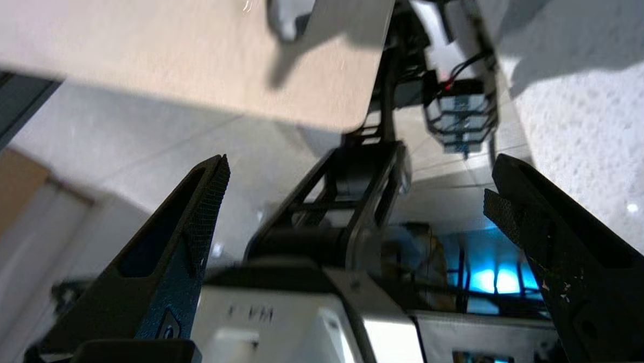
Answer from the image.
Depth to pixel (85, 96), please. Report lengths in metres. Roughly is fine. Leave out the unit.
1.6
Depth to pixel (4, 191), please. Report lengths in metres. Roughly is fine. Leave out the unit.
2.0
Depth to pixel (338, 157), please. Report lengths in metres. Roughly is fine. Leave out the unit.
0.8
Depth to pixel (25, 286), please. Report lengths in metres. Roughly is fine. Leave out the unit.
2.1
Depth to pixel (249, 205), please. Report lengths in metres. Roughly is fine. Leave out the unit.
2.1
